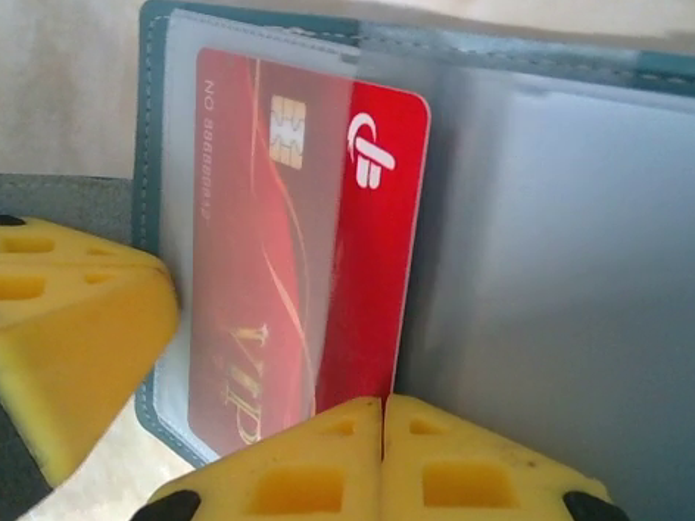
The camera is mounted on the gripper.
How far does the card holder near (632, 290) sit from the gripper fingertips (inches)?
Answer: 1.8 in
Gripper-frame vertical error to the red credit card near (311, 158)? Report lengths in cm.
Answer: up: 3.9 cm
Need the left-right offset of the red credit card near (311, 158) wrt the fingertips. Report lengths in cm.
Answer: left: 1.2 cm
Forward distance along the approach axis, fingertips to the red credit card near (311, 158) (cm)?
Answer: 1.9 cm
